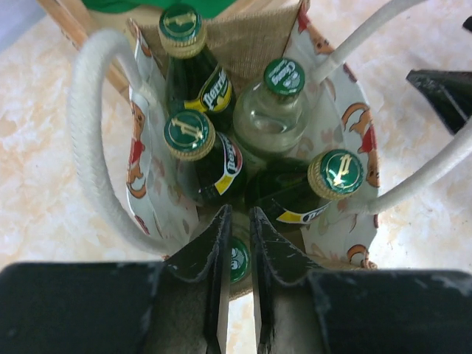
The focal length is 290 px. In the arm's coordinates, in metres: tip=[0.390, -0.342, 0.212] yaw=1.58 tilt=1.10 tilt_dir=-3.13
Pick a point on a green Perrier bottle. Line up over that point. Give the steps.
Green Perrier bottle: pixel (293, 189)
Going straight down, the gripper lands at: (245, 230)
Offset right in the image ≈ 0.035 m
Offset up in the image ≈ 0.022 m
Image right, in the arm's axes = (cos(yaw), sin(yaw)) = (cos(1.58), sin(1.58)) = (-0.009, 1.000)
Image up, in the arm's axes = (-sin(yaw), cos(yaw)) = (-1.000, -0.009)
Move = offset right * image right + offset up * image up = 0.035 * (-0.009, 1.000) + 0.022 * (-1.000, -0.009) = (-0.022, 0.035) m
New position = tip + move = (0.390, -0.342) + (-0.022, 0.035) = (0.368, -0.307) m
Distance to move = sqrt((-0.022)^2 + 0.035^2) = 0.041 m
Lined up to begin with (within 0.02 m)? 0.041 >= 0.02, so no
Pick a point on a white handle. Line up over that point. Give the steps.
White handle: pixel (107, 44)
Going straight down, the gripper lands at: (245, 230)
Offset right in the image ≈ -0.047 m
Offset up in the image ≈ 0.054 m
Image right, in the arm's axes = (cos(yaw), sin(yaw)) = (cos(1.58), sin(1.58)) = (-0.009, 1.000)
Image up, in the arm's axes = (-sin(yaw), cos(yaw)) = (-1.000, -0.009)
Move = offset right * image right + offset up * image up = -0.047 * (-0.009, 1.000) + 0.054 * (-1.000, -0.009) = (-0.054, -0.047) m
New position = tip + move = (0.390, -0.342) + (-0.054, -0.047) = (0.336, -0.389) m
Distance to move = sqrt((-0.054)^2 + (-0.047)^2) = 0.072 m
Lined up to begin with (within 0.02 m)? 0.072 >= 0.02, so no
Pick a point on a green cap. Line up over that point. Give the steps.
Green cap: pixel (284, 75)
Going straight down, the gripper lands at: (245, 230)
Offset right in the image ≈ 0.027 m
Offset up in the image ≈ 0.088 m
Image right, in the arm's axes = (cos(yaw), sin(yaw)) = (cos(1.58), sin(1.58)) = (-0.009, 1.000)
Image up, in the arm's axes = (-sin(yaw), cos(yaw)) = (-1.000, -0.009)
Move = offset right * image right + offset up * image up = 0.027 * (-0.009, 1.000) + 0.088 * (-1.000, -0.009) = (-0.088, 0.026) m
New position = tip + move = (0.390, -0.342) + (-0.088, 0.026) = (0.302, -0.316) m
Distance to move = sqrt((-0.088)^2 + 0.026^2) = 0.092 m
Lined up to begin with (within 0.02 m)? 0.092 >= 0.02, so no
